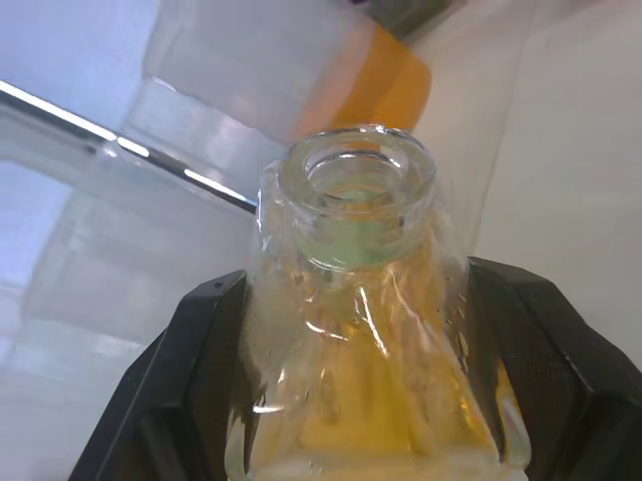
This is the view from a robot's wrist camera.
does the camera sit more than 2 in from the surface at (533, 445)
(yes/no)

Yes.

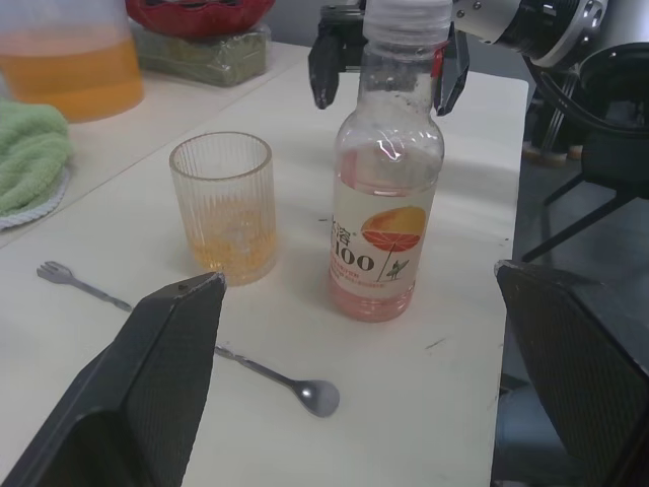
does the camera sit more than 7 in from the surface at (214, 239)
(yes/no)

Yes.

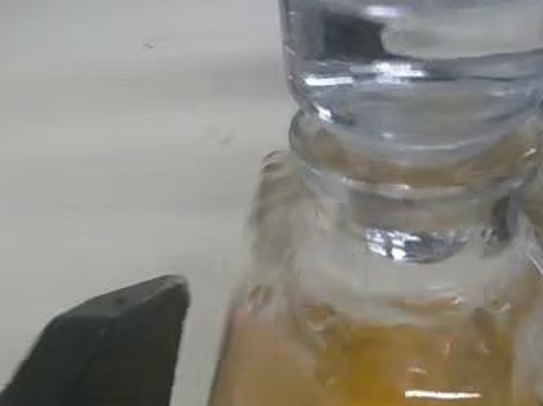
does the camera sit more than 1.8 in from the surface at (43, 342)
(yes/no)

Yes.

